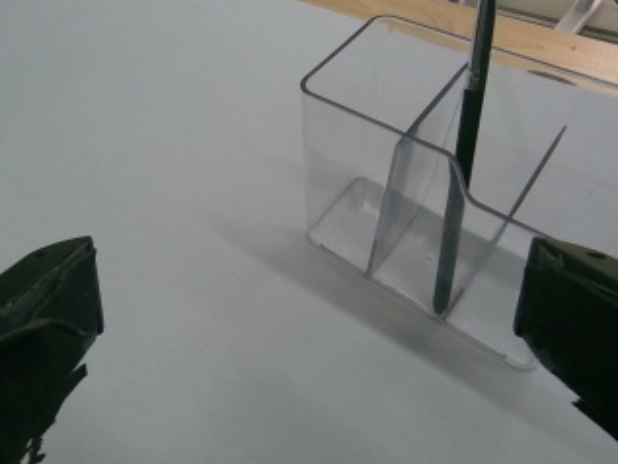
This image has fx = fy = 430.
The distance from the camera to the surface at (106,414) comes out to 186 millimetres.
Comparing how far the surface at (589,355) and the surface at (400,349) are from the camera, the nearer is the surface at (589,355).
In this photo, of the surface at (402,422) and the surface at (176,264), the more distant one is the surface at (176,264).
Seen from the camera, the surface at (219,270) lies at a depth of 229 millimetres.
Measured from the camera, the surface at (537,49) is 367 millimetres away.
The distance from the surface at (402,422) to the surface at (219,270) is 116 millimetres.
